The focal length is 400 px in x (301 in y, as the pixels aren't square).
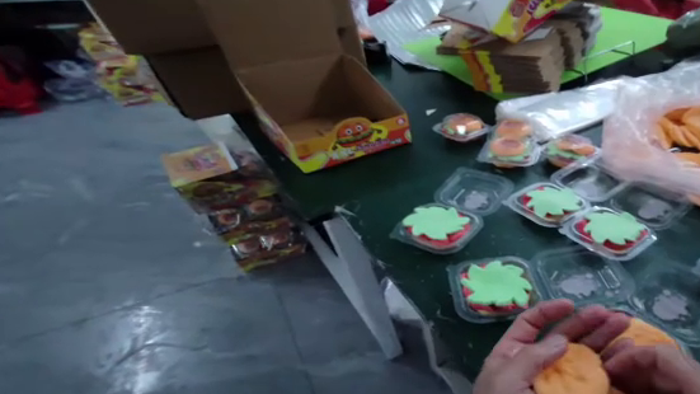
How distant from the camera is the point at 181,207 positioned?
1875mm

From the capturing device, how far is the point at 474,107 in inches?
44.45

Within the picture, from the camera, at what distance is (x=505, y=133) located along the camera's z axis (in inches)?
23.99

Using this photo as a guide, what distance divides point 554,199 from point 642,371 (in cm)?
29.6

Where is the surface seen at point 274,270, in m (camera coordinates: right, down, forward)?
(-0.235, 0.330, 1.529)

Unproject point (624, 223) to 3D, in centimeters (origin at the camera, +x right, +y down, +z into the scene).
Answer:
(31.3, 4.4, 40.6)

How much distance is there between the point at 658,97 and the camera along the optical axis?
1.570 feet

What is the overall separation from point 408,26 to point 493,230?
1198mm

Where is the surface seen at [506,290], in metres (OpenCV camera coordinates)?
(0.148, 0.121, 0.369)

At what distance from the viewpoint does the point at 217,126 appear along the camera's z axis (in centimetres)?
178.1

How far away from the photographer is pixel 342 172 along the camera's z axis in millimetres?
696

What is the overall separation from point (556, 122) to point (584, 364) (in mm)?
577

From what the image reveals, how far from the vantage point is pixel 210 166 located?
1.290 m

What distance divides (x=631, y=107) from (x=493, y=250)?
337mm

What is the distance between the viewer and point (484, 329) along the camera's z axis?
0.363 metres

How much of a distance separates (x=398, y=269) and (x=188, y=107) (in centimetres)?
65.4

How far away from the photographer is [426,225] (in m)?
0.472

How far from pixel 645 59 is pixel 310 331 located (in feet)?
4.414
